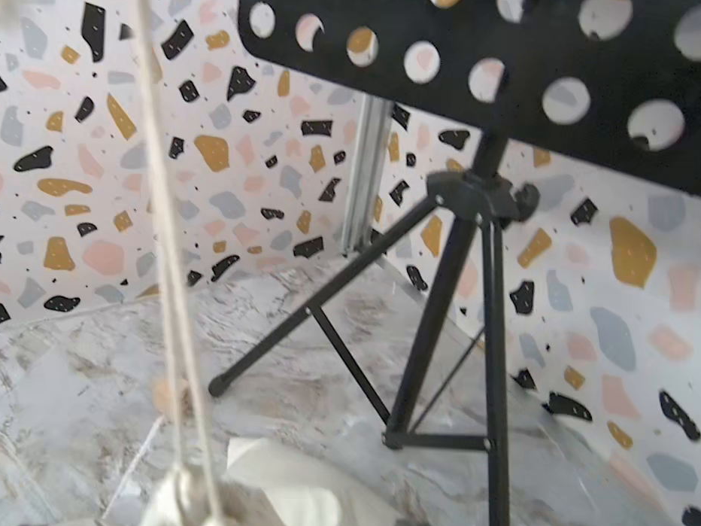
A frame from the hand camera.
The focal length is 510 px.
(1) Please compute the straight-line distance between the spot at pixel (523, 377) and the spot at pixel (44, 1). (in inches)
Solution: about 27.0 in
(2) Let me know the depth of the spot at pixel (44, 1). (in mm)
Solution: about 487 mm
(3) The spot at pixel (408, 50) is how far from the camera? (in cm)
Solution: about 35.2 cm
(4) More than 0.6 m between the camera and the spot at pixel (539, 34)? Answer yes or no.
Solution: no
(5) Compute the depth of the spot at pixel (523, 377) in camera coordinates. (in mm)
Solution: about 679 mm
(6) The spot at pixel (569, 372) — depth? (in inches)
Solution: about 24.7 in
